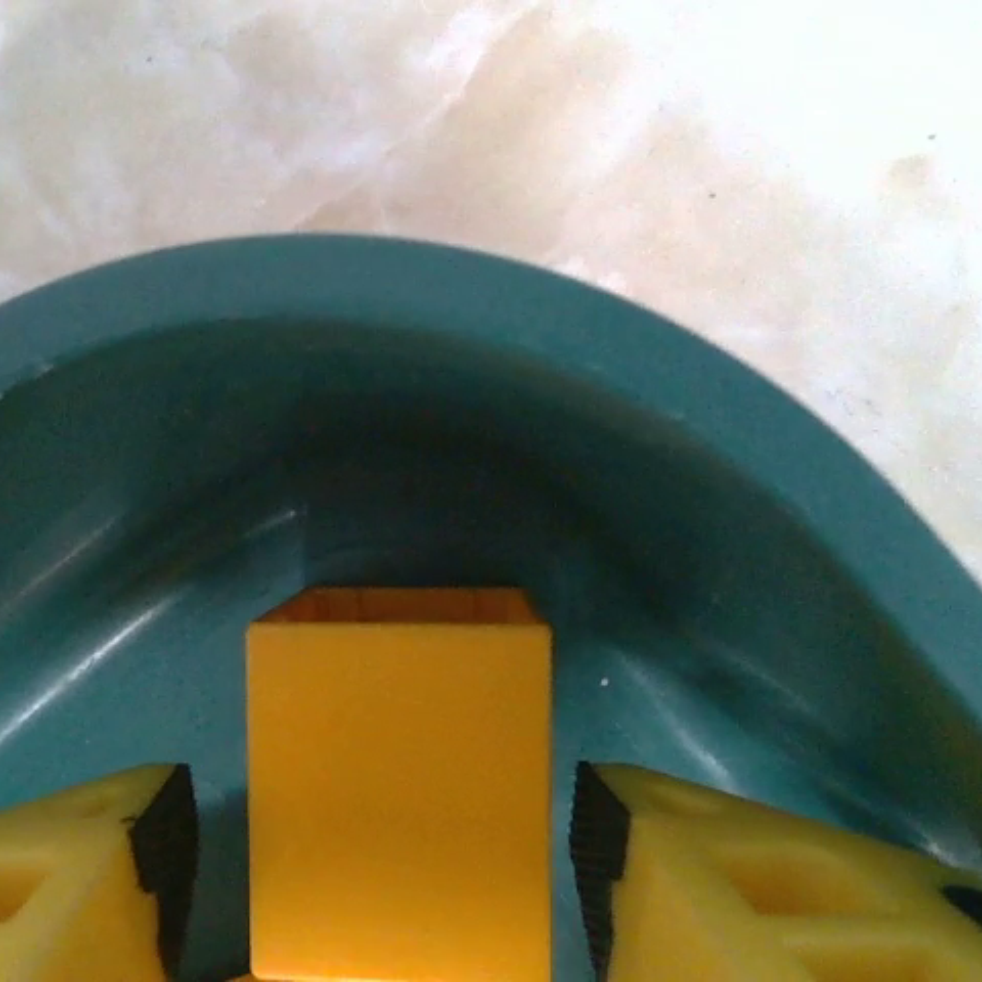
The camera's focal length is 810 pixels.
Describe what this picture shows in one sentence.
An orange-yellow block sits in a dark teal, round-rimmed container on a pale marbled surface, with a gripper's two fingers on either side of it.
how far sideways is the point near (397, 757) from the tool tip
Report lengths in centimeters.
Right 0.1 centimetres.
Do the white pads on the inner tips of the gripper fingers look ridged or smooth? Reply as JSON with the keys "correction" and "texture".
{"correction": "The pads on the finger tips are black, not white.", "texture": "ridged"}
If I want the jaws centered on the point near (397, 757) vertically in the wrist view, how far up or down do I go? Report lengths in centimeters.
Up 1.2 centimetres.
